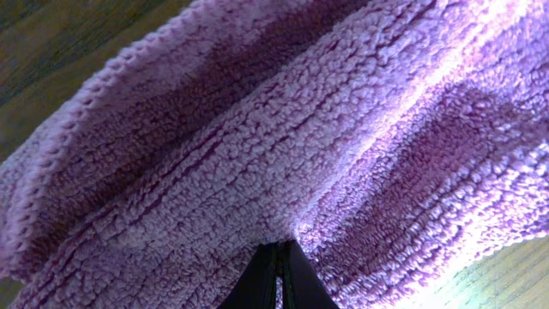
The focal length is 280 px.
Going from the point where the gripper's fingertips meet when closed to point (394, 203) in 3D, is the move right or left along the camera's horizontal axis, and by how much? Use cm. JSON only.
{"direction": "right", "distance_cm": 4.4}

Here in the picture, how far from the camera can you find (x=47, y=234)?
0.083m

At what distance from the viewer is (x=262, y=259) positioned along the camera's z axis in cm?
7.7

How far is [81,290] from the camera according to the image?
84 mm

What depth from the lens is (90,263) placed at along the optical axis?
3.32 inches

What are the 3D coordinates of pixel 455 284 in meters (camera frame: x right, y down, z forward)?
(0.077, 0.056, 0.119)

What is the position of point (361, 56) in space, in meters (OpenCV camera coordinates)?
(0.024, -0.028, 0.079)

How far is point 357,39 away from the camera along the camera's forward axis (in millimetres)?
79

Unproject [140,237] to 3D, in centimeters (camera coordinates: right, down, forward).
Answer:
(-4.2, 2.5, 8.6)

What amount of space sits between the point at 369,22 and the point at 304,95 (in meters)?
0.027

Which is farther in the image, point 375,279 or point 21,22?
point 375,279

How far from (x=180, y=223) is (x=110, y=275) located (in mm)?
28

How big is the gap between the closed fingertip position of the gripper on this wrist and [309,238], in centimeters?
1.5

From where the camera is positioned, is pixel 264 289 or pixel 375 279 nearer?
pixel 264 289

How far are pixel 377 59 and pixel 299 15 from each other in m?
0.025

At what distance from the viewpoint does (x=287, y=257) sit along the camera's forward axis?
0.260ft

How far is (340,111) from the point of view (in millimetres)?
82

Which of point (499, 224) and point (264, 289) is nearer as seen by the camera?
point (264, 289)

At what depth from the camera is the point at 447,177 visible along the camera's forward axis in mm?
97

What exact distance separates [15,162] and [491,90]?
14.8 centimetres

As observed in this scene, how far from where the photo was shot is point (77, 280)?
0.084 meters

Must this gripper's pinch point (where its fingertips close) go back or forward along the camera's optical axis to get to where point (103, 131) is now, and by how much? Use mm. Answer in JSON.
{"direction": "back", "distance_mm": 18}

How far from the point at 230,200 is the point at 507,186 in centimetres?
9.5

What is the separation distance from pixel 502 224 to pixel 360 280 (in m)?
0.057

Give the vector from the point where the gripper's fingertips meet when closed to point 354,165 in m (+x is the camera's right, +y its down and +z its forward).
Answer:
(0.028, -0.030, 0.002)
